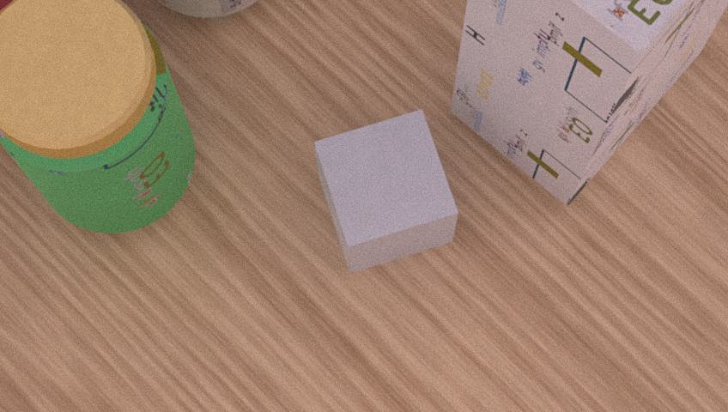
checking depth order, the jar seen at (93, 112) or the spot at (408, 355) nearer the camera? The jar seen at (93, 112)
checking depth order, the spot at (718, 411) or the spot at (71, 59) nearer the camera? The spot at (71, 59)
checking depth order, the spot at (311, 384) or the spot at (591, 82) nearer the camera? The spot at (591, 82)
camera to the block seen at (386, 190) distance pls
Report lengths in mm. 557 millimeters
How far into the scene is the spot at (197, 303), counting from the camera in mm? 591 millimeters
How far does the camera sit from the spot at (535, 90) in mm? 523 millimeters
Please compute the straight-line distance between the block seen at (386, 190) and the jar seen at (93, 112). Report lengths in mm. 123 millimeters
